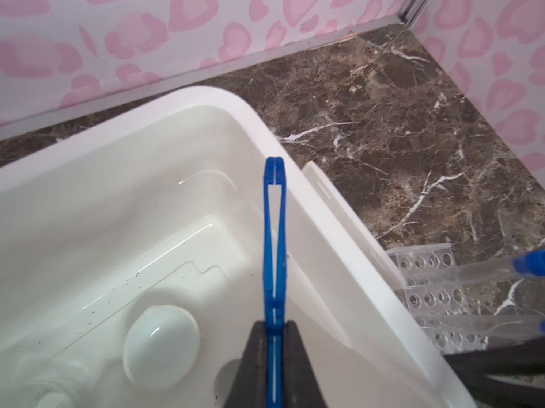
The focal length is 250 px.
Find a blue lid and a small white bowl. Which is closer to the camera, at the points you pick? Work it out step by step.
Blue lid: pixel (539, 262), depth: about 16.1 cm
Small white bowl: pixel (161, 345), depth: about 24.1 cm
Comparison: 16.1 < 24.1
Closer: blue lid
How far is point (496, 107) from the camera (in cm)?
48.5
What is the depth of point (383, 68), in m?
0.444
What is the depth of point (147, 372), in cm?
23.2
